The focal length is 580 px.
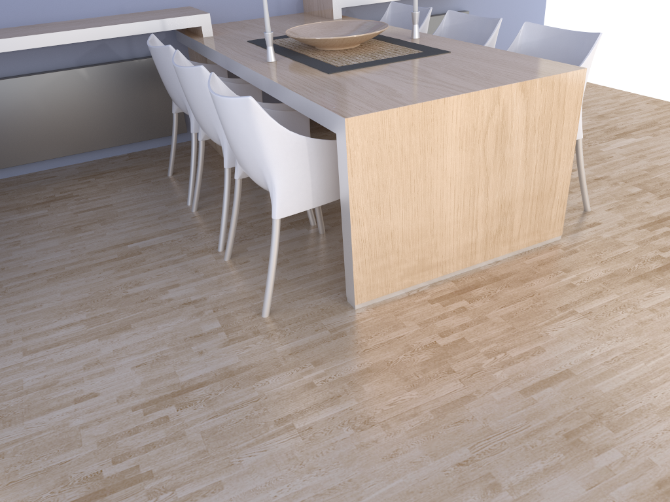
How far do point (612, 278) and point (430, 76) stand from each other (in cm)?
103

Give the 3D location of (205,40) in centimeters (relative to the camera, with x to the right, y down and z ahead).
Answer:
(-71, -116, 320)

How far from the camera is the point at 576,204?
9.07 ft

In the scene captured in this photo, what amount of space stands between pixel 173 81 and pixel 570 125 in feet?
6.03

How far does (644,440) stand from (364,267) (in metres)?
0.99

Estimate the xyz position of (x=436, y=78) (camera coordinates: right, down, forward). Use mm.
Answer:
(372, -634, 2135)

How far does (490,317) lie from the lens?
2038 mm

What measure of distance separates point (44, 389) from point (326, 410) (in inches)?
36.2

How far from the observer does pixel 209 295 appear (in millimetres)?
2275

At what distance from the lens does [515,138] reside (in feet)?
6.97

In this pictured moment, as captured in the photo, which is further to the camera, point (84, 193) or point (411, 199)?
point (84, 193)

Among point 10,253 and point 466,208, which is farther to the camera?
point 10,253

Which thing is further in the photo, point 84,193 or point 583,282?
point 84,193

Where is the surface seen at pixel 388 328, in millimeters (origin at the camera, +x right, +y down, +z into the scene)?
(186, 270, 2023)

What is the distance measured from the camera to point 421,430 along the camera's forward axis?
1.61m

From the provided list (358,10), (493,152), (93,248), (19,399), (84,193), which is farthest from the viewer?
(358,10)

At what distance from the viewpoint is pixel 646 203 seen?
273 centimetres

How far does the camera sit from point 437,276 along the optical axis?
225 cm

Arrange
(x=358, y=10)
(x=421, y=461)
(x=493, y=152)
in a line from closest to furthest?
(x=421, y=461) < (x=493, y=152) < (x=358, y=10)

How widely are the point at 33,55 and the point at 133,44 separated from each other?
22.1 inches

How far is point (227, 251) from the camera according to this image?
2487 mm

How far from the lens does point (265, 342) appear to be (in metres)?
2.00

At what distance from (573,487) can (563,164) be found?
4.29 feet
